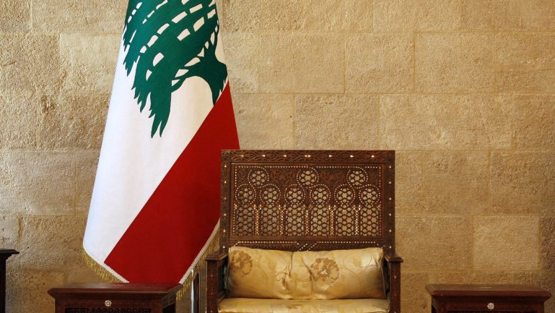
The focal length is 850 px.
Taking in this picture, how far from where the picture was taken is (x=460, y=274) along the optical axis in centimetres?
452

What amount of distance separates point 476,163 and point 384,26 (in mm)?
884

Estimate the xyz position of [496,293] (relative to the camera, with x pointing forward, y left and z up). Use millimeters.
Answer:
(3129, -805, -505)

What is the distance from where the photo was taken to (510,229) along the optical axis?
4510 millimetres

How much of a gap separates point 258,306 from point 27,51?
220cm

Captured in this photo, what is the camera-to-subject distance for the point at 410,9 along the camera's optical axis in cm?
456

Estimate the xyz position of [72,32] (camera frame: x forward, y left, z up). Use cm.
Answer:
(466, 112, 67)

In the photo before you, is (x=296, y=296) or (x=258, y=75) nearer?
(x=296, y=296)

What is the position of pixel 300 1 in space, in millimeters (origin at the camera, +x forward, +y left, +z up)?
(4587, -125, 832)

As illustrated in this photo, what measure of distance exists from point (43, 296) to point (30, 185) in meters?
0.60

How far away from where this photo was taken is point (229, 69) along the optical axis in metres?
4.61

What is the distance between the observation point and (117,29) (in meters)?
4.64

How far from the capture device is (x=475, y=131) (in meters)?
4.53

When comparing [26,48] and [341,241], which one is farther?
[26,48]

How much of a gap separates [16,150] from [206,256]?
59.3 inches

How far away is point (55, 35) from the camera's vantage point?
466 cm

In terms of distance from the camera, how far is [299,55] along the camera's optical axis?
4585 millimetres

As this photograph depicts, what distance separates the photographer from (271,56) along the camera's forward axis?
4.59 metres

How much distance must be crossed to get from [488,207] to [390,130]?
0.66 m

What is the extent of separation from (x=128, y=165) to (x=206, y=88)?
1.64 feet

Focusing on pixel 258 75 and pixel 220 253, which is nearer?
pixel 220 253
